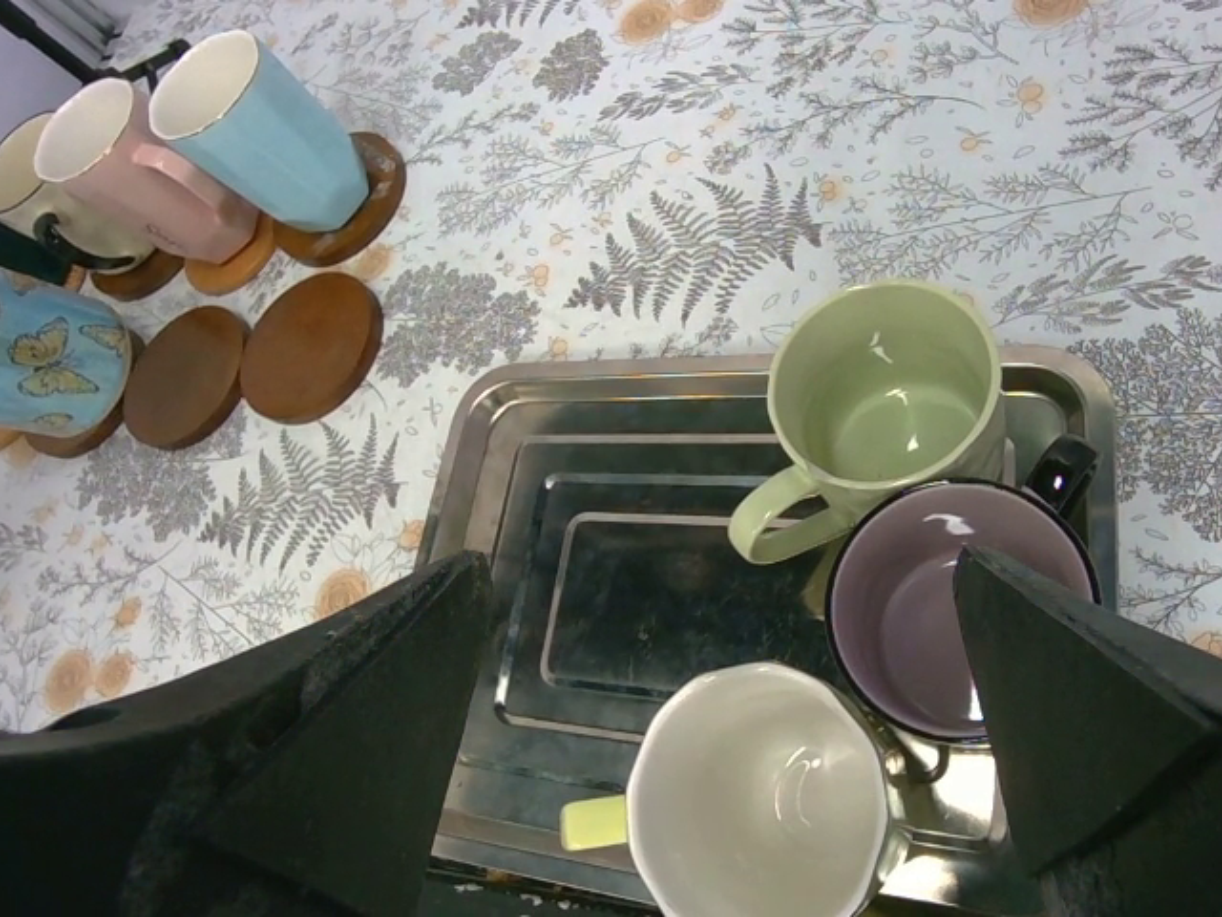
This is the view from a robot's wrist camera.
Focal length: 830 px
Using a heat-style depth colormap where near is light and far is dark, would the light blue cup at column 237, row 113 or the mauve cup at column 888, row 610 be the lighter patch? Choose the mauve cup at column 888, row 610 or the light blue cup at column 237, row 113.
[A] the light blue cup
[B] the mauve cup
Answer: B
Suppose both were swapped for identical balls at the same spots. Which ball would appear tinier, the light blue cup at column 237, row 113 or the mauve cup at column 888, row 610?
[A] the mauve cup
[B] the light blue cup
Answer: B
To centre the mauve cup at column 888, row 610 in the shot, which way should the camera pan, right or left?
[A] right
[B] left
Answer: A
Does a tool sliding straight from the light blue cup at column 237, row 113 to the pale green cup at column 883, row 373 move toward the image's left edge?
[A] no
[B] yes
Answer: A
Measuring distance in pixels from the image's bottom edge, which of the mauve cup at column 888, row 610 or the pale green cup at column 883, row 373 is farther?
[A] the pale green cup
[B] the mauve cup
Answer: A
